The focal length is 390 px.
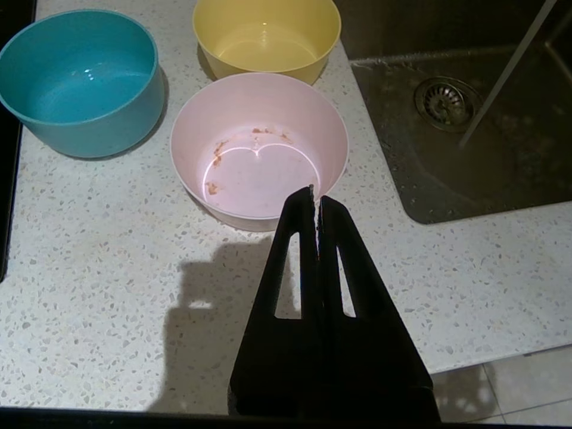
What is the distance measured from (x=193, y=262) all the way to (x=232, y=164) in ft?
0.274

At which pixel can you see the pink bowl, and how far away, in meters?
[259,149], 0.314 meters

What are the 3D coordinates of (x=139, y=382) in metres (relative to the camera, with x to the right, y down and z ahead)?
(-0.092, 0.106, 0.240)

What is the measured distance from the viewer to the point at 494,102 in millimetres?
674

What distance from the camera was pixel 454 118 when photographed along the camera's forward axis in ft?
2.138

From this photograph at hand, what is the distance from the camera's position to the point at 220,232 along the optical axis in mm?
285

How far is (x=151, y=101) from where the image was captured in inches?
10.87

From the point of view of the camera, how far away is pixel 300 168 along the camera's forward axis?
0.309 m

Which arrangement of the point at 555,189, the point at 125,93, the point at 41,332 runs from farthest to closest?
the point at 555,189, the point at 125,93, the point at 41,332

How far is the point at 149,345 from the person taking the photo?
0.250 meters

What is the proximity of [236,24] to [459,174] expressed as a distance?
0.415 metres

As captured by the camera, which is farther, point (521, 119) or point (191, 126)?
point (521, 119)

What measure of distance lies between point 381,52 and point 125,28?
1.615 ft

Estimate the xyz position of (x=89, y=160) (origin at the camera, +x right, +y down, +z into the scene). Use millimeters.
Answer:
(-156, -43, 303)

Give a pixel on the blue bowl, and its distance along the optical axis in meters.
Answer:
[77, 84], 0.327 meters

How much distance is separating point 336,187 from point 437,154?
37.8cm

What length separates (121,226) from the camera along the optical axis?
0.923 ft

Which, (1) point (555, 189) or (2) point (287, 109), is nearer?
(2) point (287, 109)

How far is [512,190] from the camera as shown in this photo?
0.601 meters

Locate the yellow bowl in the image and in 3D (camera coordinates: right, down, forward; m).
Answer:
(266,36), at (-0.019, -0.168, 0.368)
